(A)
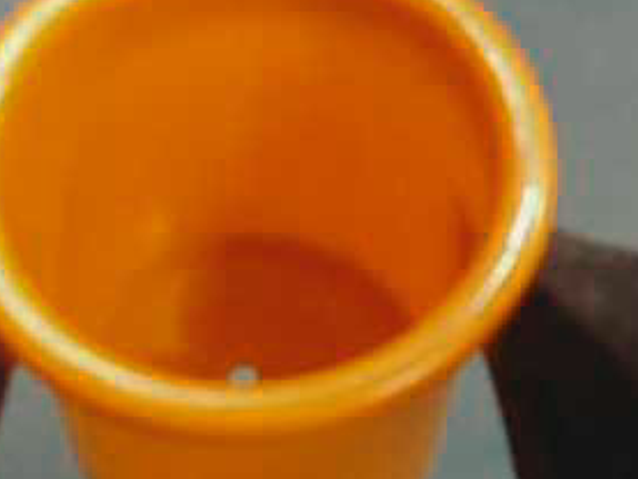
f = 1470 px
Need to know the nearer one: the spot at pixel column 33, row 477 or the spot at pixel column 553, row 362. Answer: the spot at pixel column 553, row 362
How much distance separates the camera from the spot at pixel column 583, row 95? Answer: 9.3 inches
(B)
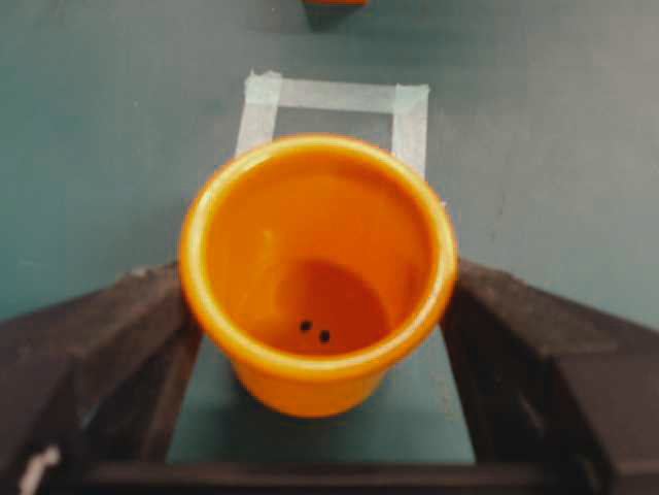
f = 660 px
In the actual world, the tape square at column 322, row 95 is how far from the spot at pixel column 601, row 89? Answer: 3.7 inches
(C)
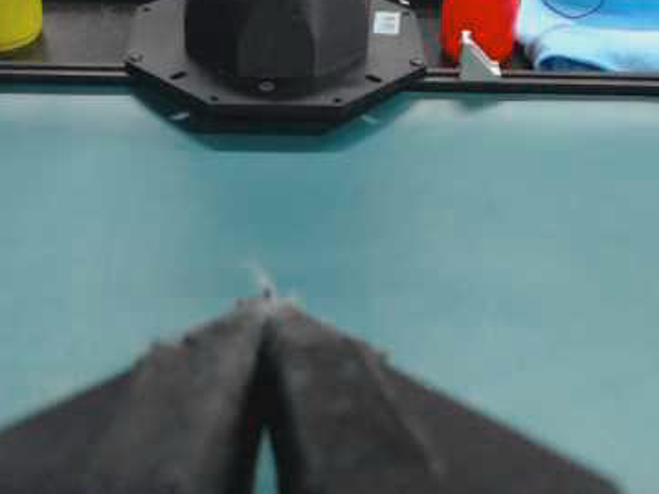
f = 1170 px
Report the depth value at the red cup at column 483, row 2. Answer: 34.9 inches
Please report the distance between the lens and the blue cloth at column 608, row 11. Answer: 37.6 inches
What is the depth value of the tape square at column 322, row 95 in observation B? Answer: 8.7 inches
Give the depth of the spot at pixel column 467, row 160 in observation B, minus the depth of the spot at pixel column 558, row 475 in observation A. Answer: 3.2 inches
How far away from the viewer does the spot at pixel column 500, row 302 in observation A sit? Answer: 4.4 inches
